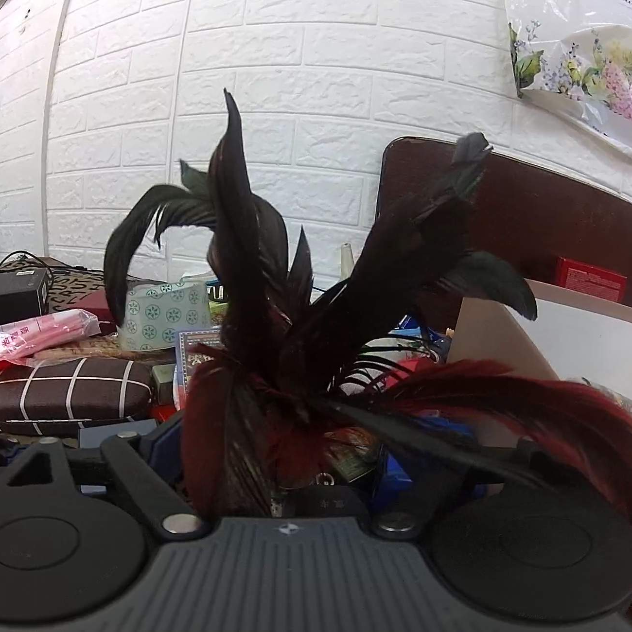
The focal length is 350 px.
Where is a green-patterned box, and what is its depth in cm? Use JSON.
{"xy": [158, 312], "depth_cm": 25.3}
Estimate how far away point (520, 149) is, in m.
0.322
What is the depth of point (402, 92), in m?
0.343
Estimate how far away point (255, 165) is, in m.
0.422
